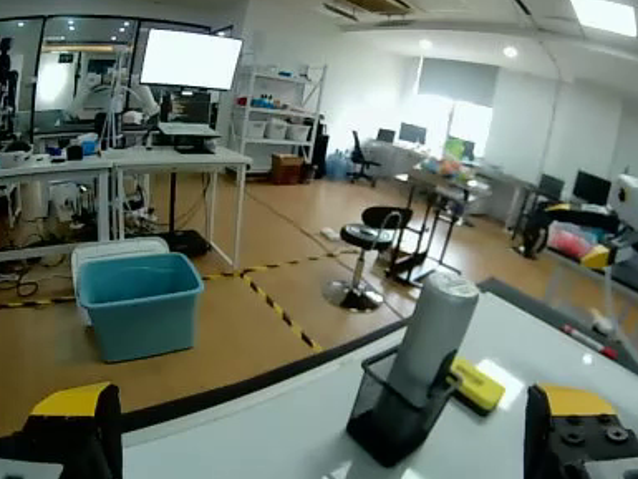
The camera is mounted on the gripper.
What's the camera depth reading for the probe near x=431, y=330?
Estimated at 0.27 m.

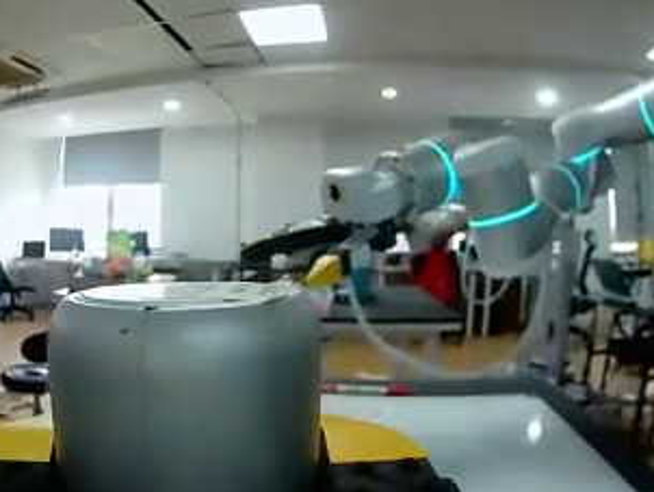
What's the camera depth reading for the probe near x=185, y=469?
Estimated at 0.07 m.

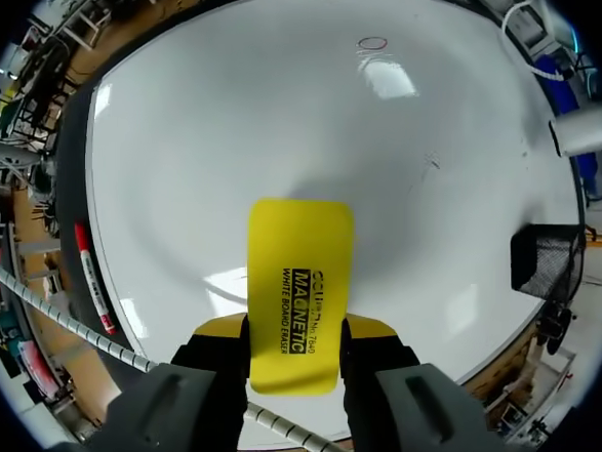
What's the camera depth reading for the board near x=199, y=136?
Estimated at 0.16 m.

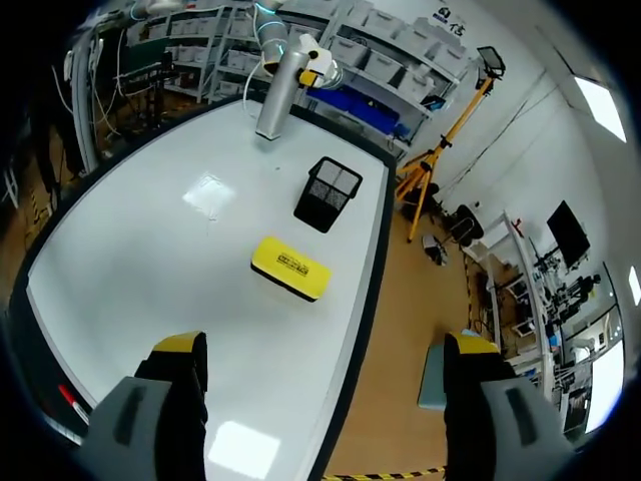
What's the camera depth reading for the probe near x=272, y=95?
Estimated at 0.30 m.

